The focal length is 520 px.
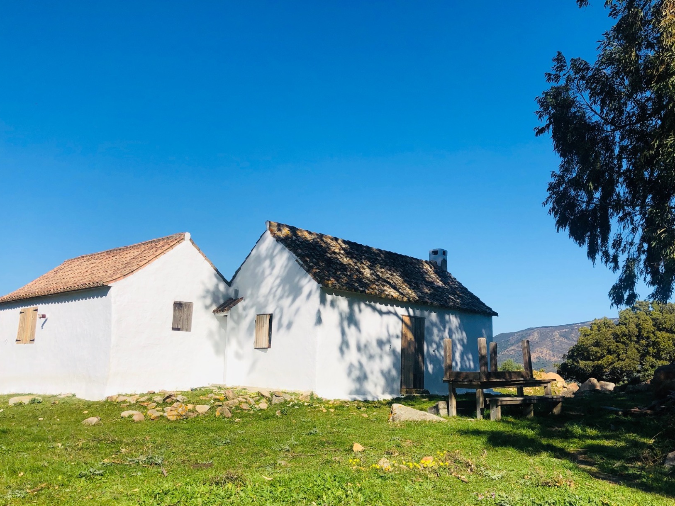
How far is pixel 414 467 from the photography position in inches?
303

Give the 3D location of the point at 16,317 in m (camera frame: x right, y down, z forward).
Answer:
(-12.97, 2.61, 21.78)

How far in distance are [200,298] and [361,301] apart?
20.5ft

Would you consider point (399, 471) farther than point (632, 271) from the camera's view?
No

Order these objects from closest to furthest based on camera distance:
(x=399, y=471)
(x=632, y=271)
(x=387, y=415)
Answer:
(x=399, y=471) → (x=387, y=415) → (x=632, y=271)

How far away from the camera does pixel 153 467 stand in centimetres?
780

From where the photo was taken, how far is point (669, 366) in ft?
47.9

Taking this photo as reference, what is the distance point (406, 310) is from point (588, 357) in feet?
57.9

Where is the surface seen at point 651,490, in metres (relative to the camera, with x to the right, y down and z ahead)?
(4.30, 3.25, 6.92)

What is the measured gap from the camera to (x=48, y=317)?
20.1 metres

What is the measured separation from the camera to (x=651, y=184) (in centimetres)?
1418

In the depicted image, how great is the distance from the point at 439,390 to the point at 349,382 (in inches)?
196

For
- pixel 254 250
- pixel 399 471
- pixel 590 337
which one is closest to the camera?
pixel 399 471

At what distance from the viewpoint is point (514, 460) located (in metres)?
8.35

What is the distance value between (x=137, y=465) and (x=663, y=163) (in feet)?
40.8

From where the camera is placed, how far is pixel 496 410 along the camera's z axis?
41.2 feet

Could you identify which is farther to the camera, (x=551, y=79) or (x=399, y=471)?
(x=551, y=79)

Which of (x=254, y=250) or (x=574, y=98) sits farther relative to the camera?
(x=254, y=250)

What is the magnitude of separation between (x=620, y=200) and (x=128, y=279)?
52.2 ft

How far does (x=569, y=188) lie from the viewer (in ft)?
56.8

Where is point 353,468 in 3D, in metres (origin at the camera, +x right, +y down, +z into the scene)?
(0.24, 3.18, 7.66)

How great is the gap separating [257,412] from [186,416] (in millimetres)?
1814

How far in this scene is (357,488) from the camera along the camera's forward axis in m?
6.56
